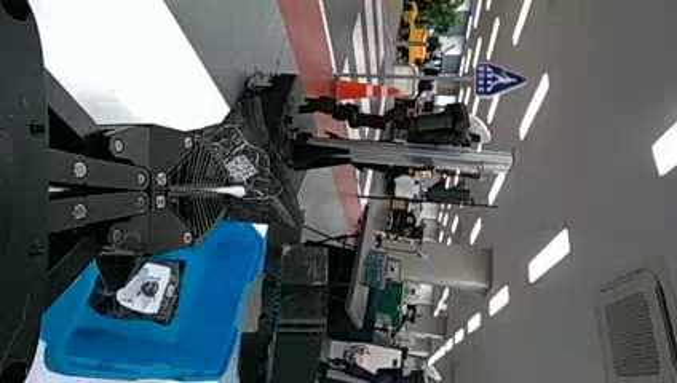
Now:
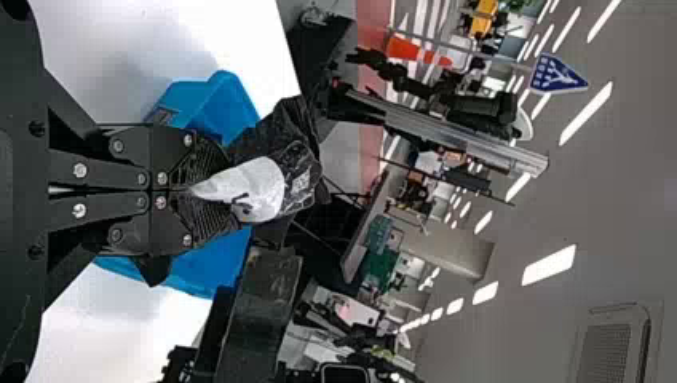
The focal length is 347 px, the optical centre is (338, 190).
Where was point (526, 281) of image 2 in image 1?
[533, 277]
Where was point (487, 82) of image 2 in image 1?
[439, 100]
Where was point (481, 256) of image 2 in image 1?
[483, 264]
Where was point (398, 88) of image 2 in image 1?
[354, 125]
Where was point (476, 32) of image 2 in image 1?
[415, 59]
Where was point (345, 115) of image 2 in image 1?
[312, 163]
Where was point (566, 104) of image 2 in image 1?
[514, 103]
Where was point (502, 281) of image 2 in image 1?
[510, 284]
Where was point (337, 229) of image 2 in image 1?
[333, 274]
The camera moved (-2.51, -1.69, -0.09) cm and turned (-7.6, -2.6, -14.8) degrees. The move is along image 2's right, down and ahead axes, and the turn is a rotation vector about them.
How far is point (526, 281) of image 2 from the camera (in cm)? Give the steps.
Match in image 1: (533, 277)
Lens distortion: small
Corrected for the turn = (533, 277) rotated by (7.6, 2.6, 14.8) degrees = (524, 279)
Parallax in x = 524 − 526 = -2 px, too small to triangulate
Depth by eye ≈ 439.4 cm
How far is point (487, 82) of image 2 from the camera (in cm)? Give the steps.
Match in image 1: (439, 100)
Lens distortion: small
Corrected for the turn = (439, 100) rotated by (7.6, 2.6, 14.8) degrees = (488, 81)
Parallax in x = 488 − 487 = 1 px, too small to triangulate
Depth by eye ≈ 1045.2 cm
